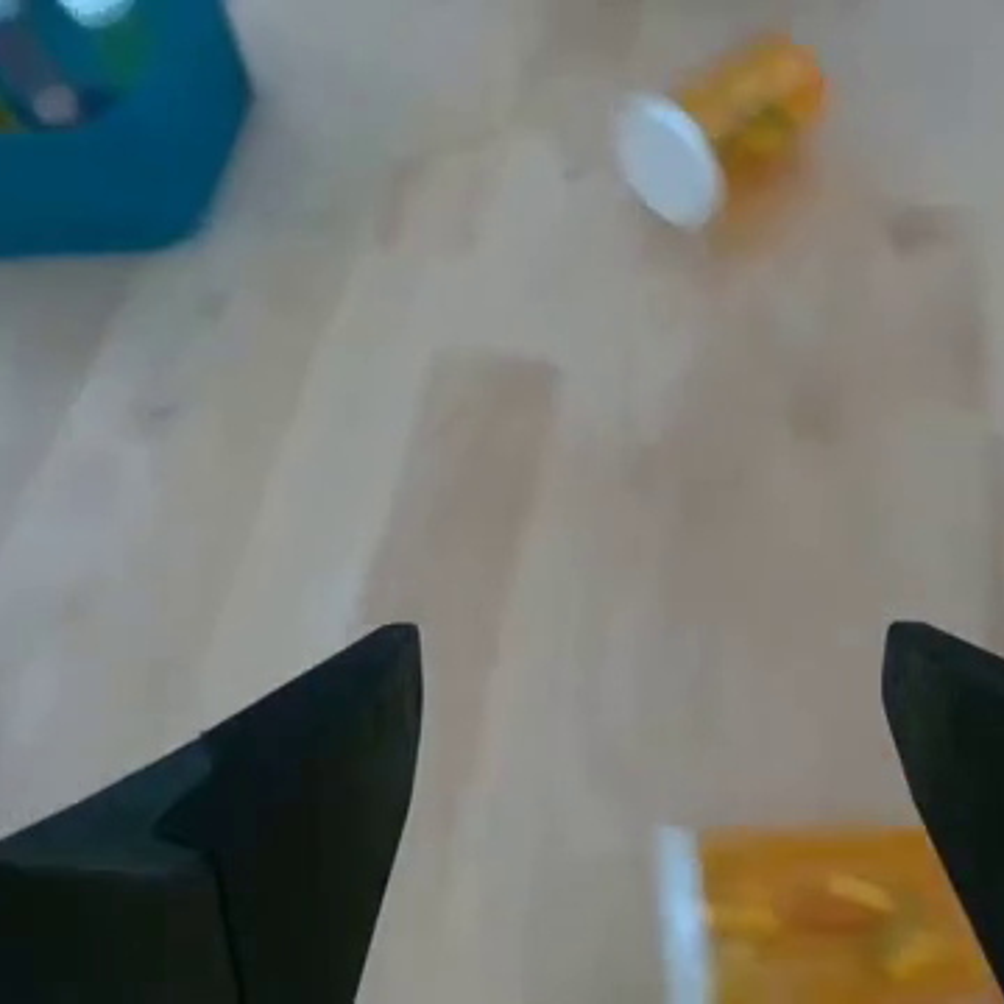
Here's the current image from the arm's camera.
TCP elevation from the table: 14.5 centimetres
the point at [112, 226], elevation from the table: 1.6 centimetres
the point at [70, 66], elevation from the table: 1.6 centimetres
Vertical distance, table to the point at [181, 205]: 1.6 centimetres
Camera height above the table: 25.1 centimetres
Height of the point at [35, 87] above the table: 2.2 centimetres
